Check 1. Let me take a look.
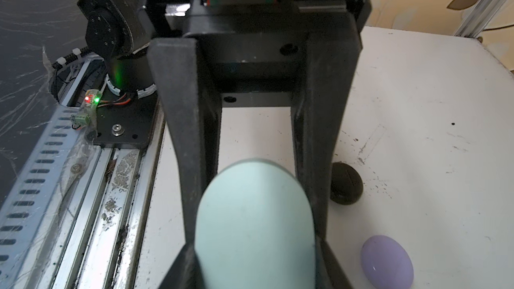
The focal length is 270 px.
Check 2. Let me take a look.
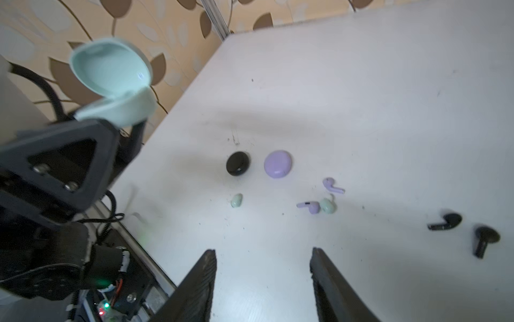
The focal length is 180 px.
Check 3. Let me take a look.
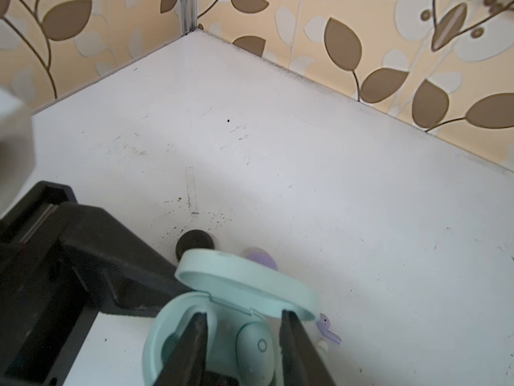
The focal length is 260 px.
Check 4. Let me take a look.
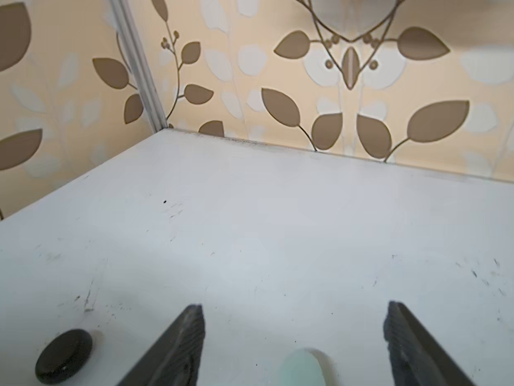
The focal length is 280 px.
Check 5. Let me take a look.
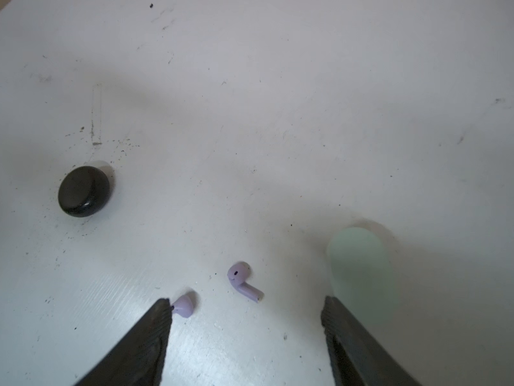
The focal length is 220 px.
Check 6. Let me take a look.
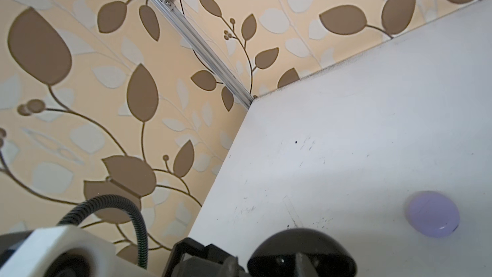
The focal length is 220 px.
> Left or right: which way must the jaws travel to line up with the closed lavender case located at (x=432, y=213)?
Right.
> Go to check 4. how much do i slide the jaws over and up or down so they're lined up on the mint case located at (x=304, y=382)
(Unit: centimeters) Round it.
Right 1 cm; down 19 cm.
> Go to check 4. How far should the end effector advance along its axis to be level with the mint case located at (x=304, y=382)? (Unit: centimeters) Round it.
Approximately 8 cm.
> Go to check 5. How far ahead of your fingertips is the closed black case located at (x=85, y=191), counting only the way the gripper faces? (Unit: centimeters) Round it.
Approximately 13 cm.
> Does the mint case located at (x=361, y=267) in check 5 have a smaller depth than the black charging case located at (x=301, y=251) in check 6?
No.
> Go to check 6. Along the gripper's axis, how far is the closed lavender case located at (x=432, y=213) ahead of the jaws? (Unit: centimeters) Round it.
Approximately 14 cm.
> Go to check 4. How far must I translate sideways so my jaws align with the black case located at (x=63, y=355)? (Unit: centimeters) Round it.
Left 24 cm.
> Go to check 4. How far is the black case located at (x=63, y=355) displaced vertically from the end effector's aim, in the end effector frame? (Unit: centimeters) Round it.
Down 21 cm.
